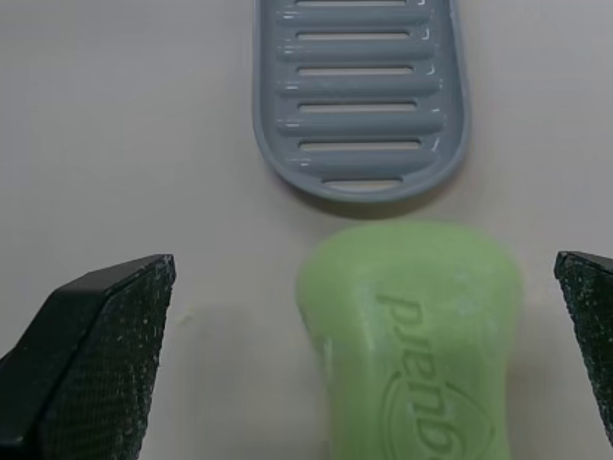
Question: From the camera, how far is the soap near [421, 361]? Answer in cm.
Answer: 9.9

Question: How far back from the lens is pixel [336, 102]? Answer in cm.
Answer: 15.2

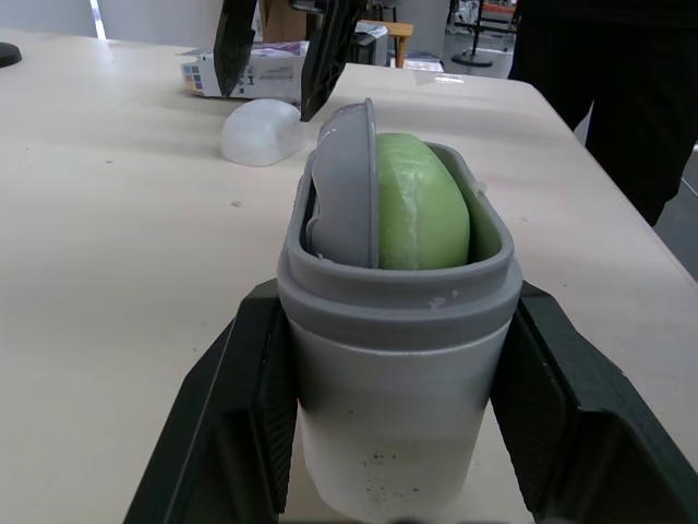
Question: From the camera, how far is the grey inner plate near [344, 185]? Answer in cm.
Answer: 6.8

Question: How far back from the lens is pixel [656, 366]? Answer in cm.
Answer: 16.8

